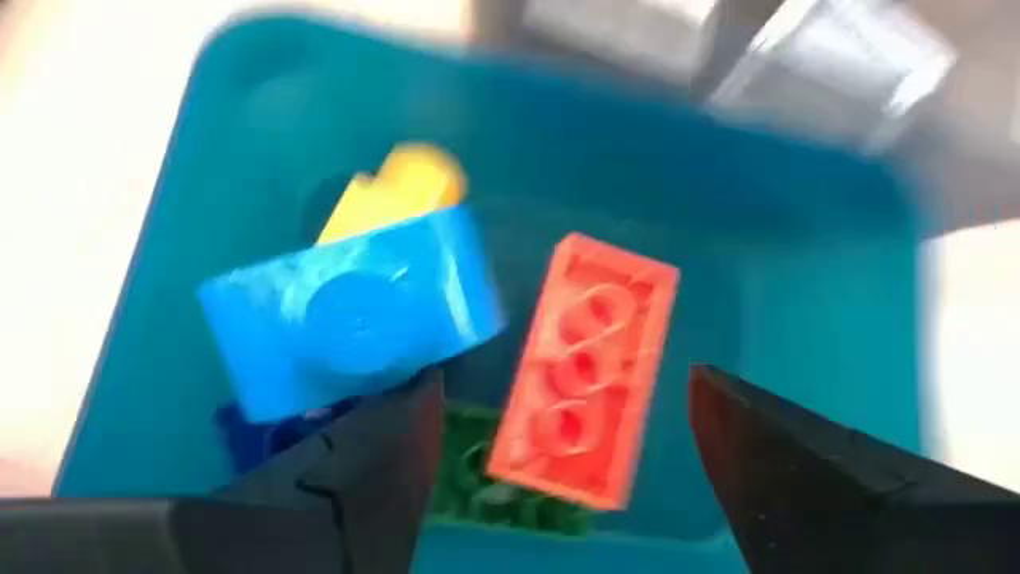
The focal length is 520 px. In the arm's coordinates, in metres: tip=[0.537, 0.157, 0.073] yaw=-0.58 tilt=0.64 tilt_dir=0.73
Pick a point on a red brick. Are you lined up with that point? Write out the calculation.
Red brick: pixel (582, 383)
Spot straight below the gripper: (540, 390)
Error right in the image ≈ 0.011 m
Error up in the image ≈ 0.003 m
Image right, in the arm's axes = (cos(yaw), sin(yaw)) = (cos(-0.58), sin(-0.58)) = (0.836, -0.548)
Image up, in the arm's axes = (-sin(yaw), cos(yaw)) = (0.548, 0.836)
Move = error right × image right + error up × image up = 0.011 × (0.836, -0.548) + 0.003 × (0.548, 0.836) = (0.011, -0.004) m
New position = tip + move = (0.537, 0.157) + (0.011, -0.004) = (0.548, 0.153) m
Length of the move = √(0.011² + (-0.004)²) = 0.012 m
Lined up (within 0.02 m)? 0.012 < 0.02, so yes
